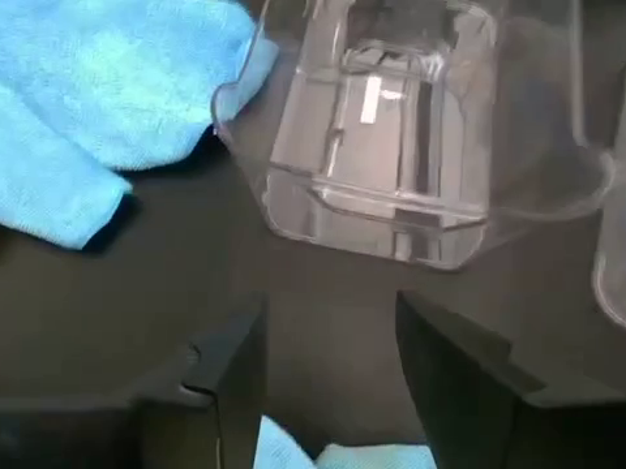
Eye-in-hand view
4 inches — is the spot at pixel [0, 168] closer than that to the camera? no
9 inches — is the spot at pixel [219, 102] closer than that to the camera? no
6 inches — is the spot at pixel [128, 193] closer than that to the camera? no
